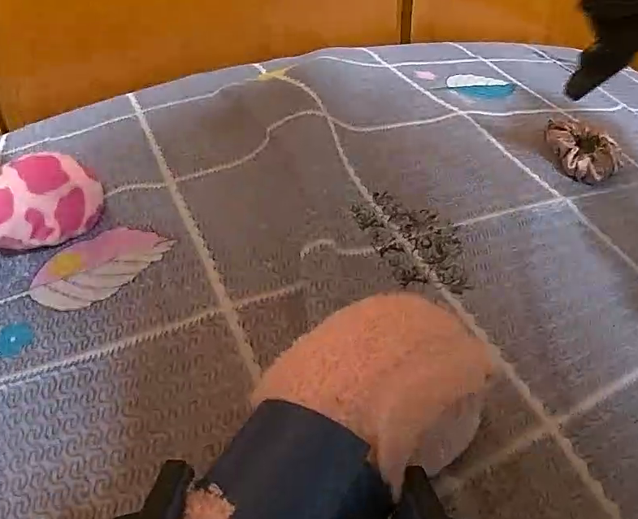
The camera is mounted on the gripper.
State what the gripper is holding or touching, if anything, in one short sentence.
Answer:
The gripper is holding a fuzzy, peach-coloured rolled item with a dark band around it.
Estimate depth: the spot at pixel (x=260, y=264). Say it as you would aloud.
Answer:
twenty centimetres
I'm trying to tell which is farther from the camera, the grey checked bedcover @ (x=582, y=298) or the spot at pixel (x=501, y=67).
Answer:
the spot at pixel (x=501, y=67)
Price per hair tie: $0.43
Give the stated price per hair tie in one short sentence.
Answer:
The price per hair tie is $0.43.
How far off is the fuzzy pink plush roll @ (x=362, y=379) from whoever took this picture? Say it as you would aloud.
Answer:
eleven centimetres
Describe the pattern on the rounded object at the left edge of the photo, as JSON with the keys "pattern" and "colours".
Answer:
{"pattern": "irregular patches", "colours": ["dark pink", "pale pink"]}
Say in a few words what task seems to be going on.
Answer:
Picking up or placing a soft roll
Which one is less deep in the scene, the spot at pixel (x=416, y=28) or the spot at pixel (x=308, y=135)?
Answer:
the spot at pixel (x=308, y=135)
